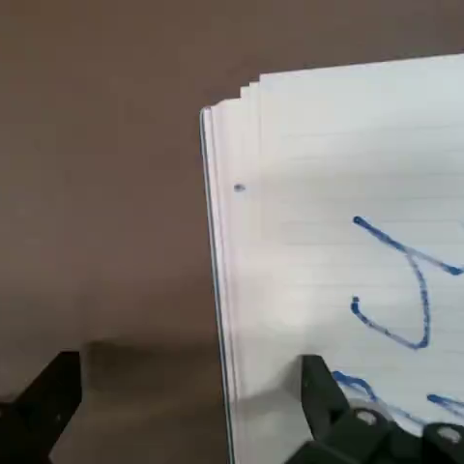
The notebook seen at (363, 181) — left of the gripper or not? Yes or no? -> no
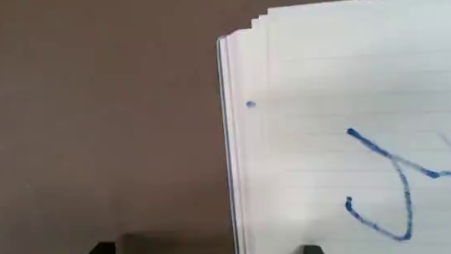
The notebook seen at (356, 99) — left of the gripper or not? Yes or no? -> no
